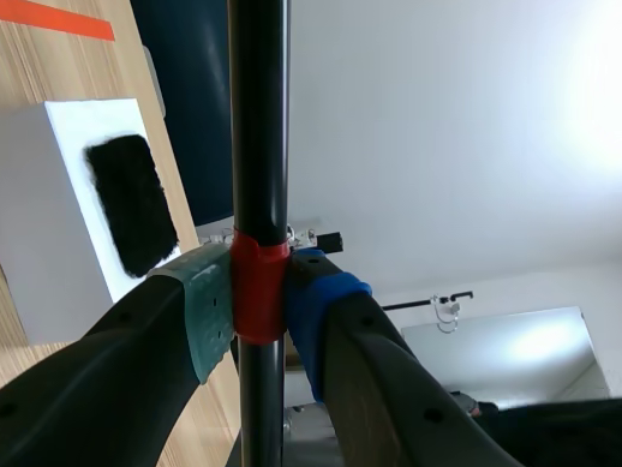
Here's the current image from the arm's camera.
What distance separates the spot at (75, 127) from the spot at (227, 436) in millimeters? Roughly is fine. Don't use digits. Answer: Four hundred seventy-three millimetres
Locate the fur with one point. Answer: (135, 202)
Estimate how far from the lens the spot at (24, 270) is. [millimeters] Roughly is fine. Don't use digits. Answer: Three hundred nine millimetres
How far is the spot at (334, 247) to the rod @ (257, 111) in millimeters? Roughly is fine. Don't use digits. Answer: One thousand eight hundred twenty-nine millimetres
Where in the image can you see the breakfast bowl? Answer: Not visible
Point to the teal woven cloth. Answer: Not visible
